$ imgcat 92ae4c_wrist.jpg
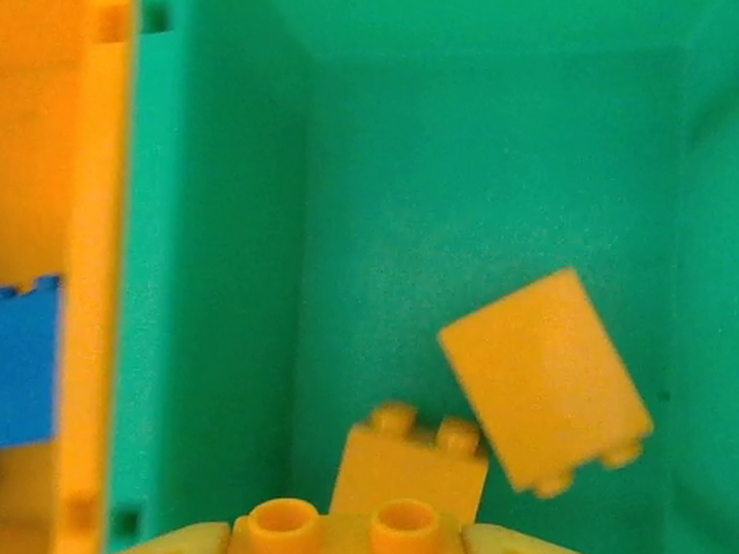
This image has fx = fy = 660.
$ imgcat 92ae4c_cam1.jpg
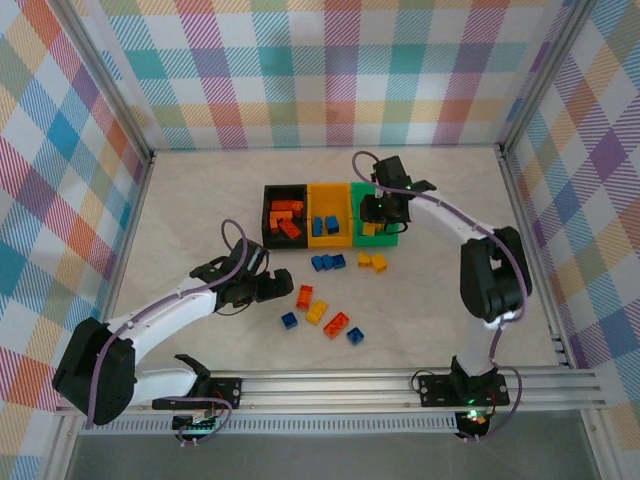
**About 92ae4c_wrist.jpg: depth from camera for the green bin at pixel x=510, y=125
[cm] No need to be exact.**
~18 centimeters.

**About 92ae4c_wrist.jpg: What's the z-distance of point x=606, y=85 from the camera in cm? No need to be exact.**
~18 centimeters.

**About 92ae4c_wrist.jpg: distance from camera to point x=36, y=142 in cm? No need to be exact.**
~21 centimeters.

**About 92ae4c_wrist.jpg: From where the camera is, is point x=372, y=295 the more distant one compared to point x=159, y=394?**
Yes.

